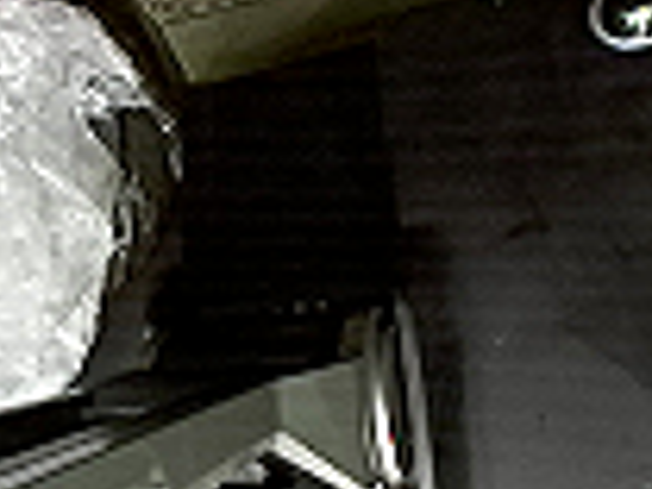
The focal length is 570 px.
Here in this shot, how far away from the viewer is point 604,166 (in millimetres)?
393

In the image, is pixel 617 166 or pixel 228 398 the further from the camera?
pixel 617 166

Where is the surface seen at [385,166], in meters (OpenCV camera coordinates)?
(0.045, -0.060, 0.436)

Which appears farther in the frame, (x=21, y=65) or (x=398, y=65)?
(x=398, y=65)

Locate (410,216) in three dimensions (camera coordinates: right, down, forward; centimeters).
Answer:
(6.2, -2.1, 42.5)

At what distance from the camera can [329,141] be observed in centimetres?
45.4

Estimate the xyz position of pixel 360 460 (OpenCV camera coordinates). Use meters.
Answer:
(0.018, 0.116, 0.302)

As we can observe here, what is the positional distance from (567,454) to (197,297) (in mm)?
305

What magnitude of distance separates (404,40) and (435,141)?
0.083 meters

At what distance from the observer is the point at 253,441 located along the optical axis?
0.754ft

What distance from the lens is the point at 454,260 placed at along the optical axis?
1.354 ft

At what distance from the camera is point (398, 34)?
0.443 m

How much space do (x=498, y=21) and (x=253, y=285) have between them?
0.890 ft

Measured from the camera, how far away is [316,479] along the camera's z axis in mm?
293

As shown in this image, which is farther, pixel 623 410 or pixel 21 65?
pixel 623 410

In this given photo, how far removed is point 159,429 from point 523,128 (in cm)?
33.2

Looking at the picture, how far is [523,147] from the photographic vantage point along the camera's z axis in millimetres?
409

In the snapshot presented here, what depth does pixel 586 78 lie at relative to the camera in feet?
1.313

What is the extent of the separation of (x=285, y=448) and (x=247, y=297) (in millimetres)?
216

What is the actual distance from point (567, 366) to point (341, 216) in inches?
7.51

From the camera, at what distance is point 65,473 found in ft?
0.467
